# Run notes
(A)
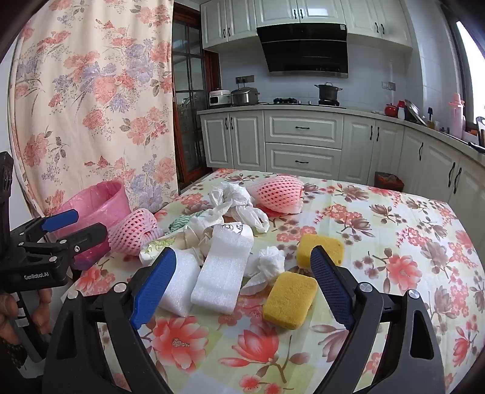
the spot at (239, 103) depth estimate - 181 cm
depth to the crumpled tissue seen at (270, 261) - 22 cm
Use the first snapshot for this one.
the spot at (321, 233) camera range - 31 cm
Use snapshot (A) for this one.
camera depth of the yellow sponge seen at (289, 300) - 18 cm
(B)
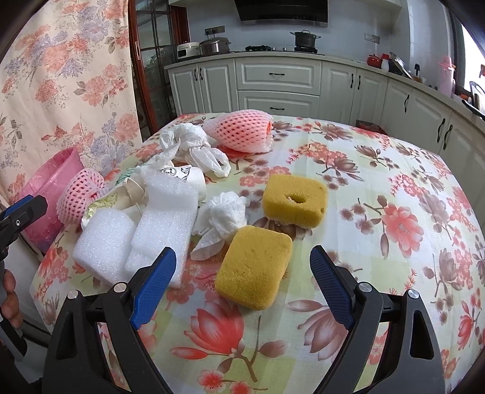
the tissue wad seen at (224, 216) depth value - 17 cm
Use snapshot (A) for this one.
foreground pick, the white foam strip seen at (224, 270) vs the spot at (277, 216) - the white foam strip seen at (224, 270)
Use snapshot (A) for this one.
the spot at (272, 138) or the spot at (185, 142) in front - the spot at (272, 138)
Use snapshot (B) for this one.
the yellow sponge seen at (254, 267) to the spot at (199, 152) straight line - 19 cm
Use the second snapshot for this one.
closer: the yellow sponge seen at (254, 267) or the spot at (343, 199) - the yellow sponge seen at (254, 267)
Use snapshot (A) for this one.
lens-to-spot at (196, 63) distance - 190 cm
